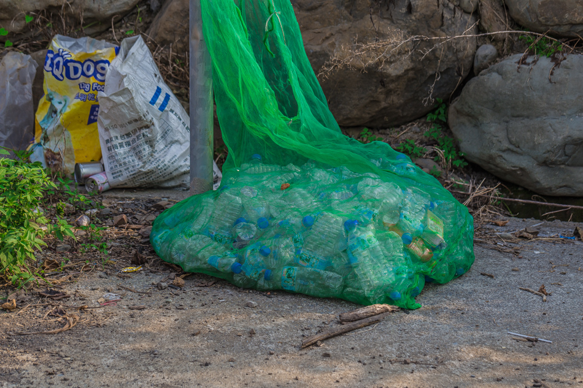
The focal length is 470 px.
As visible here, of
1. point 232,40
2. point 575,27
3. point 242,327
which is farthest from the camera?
point 575,27

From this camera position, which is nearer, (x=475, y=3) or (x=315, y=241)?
(x=315, y=241)

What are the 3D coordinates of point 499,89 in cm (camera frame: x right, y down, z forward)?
(176, -88, 395)

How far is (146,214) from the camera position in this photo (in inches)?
132

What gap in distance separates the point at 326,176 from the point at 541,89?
7.44 feet

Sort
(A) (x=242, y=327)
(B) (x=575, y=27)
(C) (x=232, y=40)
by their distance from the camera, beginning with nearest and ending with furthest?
(A) (x=242, y=327)
(C) (x=232, y=40)
(B) (x=575, y=27)

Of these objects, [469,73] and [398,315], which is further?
[469,73]

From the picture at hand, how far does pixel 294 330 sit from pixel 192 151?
140 centimetres

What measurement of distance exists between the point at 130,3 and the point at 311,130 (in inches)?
112

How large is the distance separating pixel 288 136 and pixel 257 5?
0.88 m

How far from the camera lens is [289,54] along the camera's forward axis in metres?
2.86

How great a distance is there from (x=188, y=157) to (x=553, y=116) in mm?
3013

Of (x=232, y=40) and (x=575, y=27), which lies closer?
(x=232, y=40)

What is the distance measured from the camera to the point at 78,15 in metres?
4.45

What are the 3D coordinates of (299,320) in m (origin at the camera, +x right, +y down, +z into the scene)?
(0.04, 0.56, 2.06)

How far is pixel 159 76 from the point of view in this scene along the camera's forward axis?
3.97 meters

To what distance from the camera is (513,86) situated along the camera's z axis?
3.88 m

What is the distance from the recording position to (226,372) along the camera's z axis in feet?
5.43

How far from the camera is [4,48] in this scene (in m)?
4.47

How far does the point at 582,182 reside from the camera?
380 centimetres

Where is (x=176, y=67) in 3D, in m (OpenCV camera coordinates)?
(-1.08, -1.19, 4.40)

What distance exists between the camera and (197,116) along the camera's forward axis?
2.83 meters

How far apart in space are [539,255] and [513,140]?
52.1 inches
